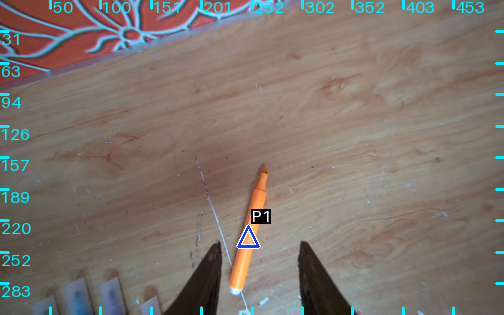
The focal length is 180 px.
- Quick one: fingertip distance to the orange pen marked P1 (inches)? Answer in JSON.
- {"estimate_in": 3.9}
